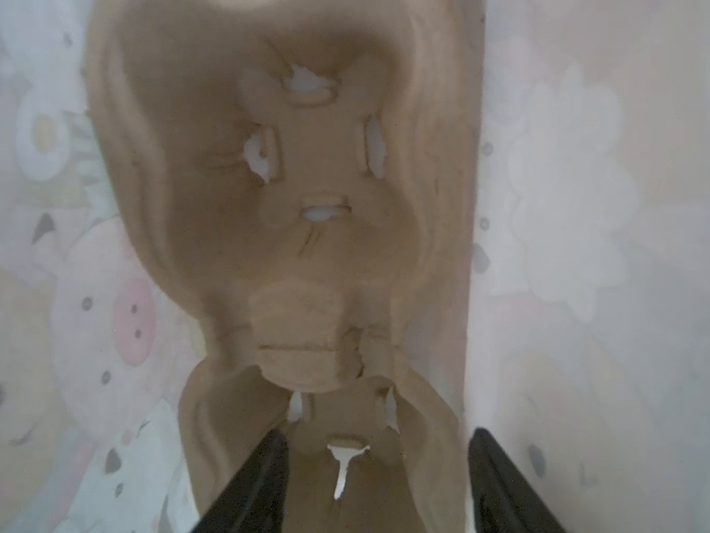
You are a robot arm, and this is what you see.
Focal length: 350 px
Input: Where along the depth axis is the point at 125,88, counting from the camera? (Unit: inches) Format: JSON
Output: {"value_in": 3.3}
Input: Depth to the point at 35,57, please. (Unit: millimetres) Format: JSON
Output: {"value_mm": 137}
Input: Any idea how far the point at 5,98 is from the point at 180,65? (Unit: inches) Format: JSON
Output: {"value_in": 4.3}
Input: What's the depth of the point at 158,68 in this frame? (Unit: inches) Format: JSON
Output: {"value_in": 3.3}
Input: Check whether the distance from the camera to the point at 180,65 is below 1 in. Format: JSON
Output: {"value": false}
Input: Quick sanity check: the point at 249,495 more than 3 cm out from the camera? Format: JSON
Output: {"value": true}
